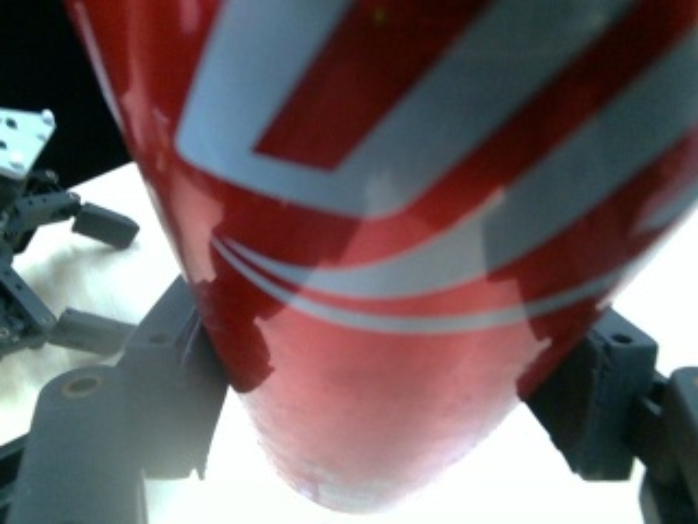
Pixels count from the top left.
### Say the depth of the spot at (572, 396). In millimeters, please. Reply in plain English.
Relative to the camera, the spot at (572, 396) sits at a depth of 83 mm.

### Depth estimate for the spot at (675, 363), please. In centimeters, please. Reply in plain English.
From the viewpoint of this photo, the spot at (675, 363) is 25.1 cm away.

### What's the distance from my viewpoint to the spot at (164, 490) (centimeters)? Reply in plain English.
From where the picture was taken, the spot at (164, 490) is about 21.8 cm away.

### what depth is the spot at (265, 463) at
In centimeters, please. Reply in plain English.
The distance from the camera to the spot at (265, 463) is 22.4 cm.

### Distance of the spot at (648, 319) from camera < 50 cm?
Yes

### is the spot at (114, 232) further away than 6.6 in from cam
Yes

